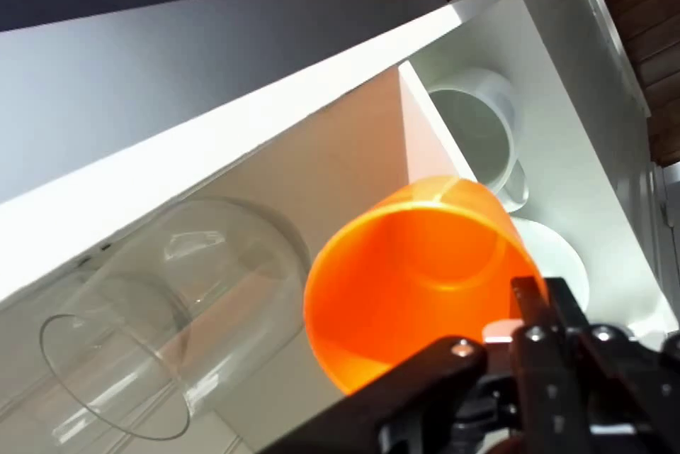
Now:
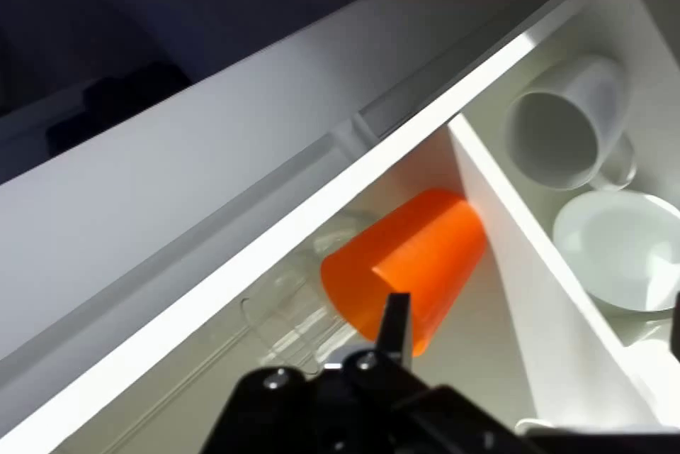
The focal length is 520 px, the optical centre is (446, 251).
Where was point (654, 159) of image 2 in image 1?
[540, 189]
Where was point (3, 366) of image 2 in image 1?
out of view
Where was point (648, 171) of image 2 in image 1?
[534, 200]
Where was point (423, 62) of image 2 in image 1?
hidden
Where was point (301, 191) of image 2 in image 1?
hidden
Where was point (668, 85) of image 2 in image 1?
[555, 109]
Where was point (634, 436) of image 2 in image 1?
on the gripper
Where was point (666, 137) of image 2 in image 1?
[552, 164]
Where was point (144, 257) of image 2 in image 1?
out of view
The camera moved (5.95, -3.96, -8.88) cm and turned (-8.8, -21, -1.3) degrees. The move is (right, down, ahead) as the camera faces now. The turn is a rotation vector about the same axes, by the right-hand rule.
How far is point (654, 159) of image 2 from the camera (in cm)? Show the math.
In image 1: (540, 189)
Lens distortion: small
Without the rotation = (540, 189) rotated by (8.8, 21, 1.3) degrees = (772, 94)
Disparity in x = 772 - 654 = 118 px
Pixels from centre = 772 - 446 = 326 px
Depth = (focal length · move right - pixels from centre · move ahead) / disparity = (520 · 5.95 - 326 · (-8.88)) / 118 = (3094 - (-2894.88)) / 118 = 5988.88 / 118 = 50.8 cm
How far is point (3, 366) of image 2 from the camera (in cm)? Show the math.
In image 1: out of view, so can't triangulate
Estimated depth ≈ 40.3 cm
